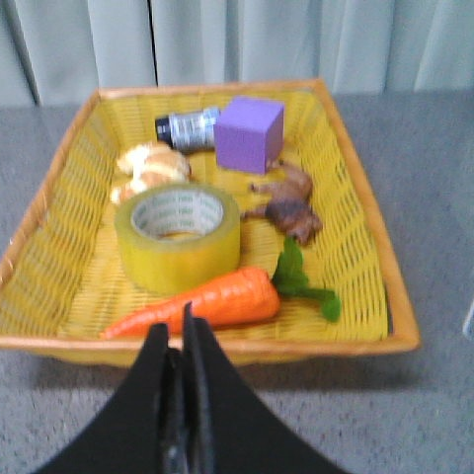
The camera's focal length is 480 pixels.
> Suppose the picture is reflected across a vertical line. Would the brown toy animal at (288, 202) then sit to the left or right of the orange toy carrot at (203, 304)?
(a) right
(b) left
(b) left
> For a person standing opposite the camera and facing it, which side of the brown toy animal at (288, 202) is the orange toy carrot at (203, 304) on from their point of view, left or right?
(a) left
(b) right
(b) right
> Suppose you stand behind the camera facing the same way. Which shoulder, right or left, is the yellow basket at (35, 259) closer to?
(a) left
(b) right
(a) left
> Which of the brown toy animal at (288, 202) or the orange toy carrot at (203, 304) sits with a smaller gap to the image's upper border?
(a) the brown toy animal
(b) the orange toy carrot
(a) the brown toy animal
